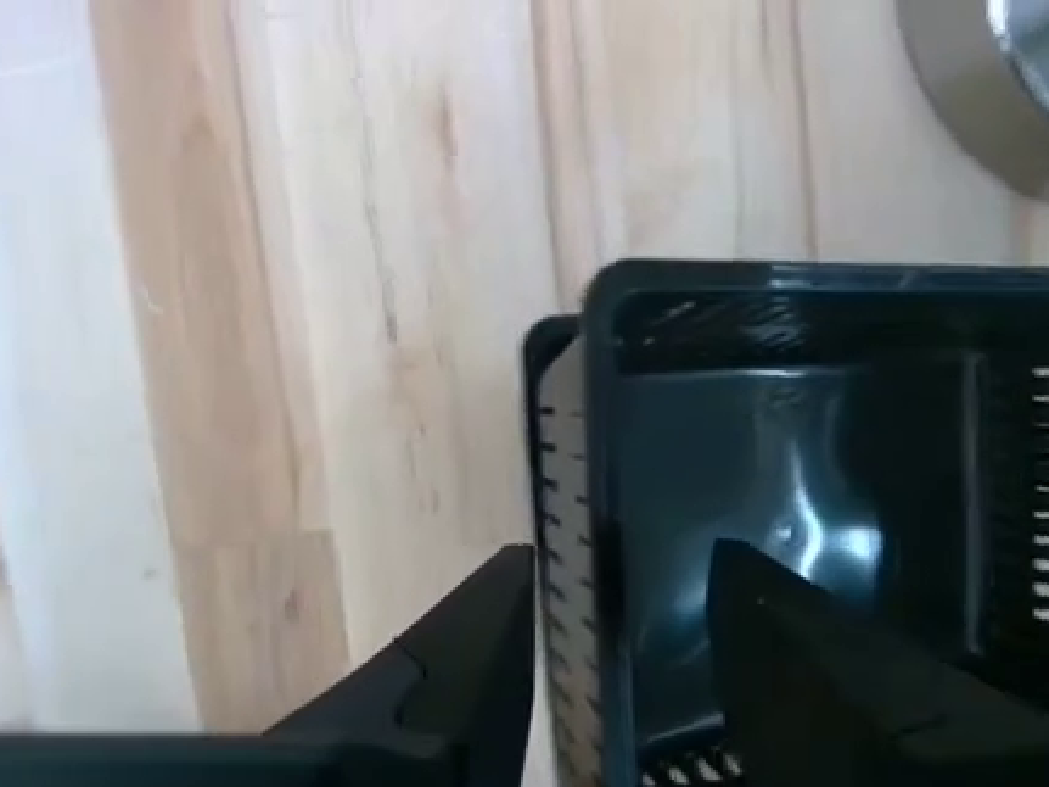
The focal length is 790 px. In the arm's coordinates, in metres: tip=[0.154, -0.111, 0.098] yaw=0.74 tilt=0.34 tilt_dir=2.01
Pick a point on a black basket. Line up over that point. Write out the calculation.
Black basket: pixel (904, 510)
Going straight down, the gripper lands at: (545, 499)
Offset right in the picture: about 0.103 m
Offset up in the picture: about -0.005 m
Picture right, in the arm's axes = (cos(yaw), sin(yaw)) = (cos(0.74), sin(0.74)) = (0.738, 0.674)
Picture up, in the arm's axes = (-sin(yaw), cos(yaw)) = (-0.674, 0.738)
Move = offset right * picture right + offset up * picture up = 0.103 * (0.738, 0.674) + (-0.005) * (-0.674, 0.738) = (0.079, 0.066) m
New position = tip + move = (0.154, -0.111) + (0.079, 0.066) = (0.233, -0.045) m
Distance to move = sqrt(0.079^2 + 0.066^2) = 0.103 m
Lined up before moving (within 0.02 m)? 0.103 >= 0.02, so no
